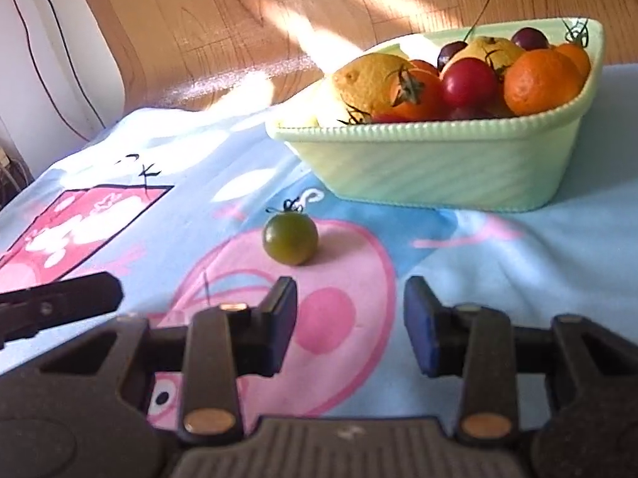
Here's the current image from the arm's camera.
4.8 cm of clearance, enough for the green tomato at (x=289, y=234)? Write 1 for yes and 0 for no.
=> 1
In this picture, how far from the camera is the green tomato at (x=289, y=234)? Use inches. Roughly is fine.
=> 9 in
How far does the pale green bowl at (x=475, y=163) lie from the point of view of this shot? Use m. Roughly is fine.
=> 0.19 m
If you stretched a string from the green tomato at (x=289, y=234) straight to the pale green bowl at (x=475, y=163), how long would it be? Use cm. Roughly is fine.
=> 9 cm
